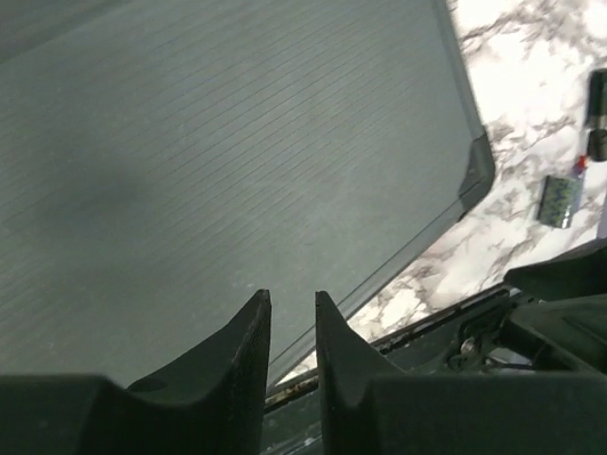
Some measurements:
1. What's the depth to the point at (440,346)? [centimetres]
56.7 cm.
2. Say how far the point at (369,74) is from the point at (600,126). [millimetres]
516 mm.
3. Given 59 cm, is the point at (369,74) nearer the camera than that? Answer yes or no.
Yes.
